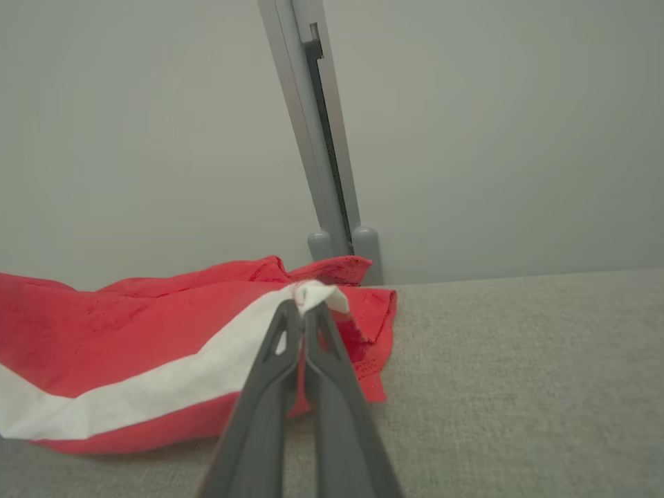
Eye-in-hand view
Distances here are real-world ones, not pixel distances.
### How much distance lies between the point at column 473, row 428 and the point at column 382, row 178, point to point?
39.5 centimeters.

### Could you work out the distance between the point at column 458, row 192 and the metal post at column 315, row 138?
20.8 centimeters.

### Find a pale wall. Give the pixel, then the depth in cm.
column 60, row 104, 49.0 centimeters

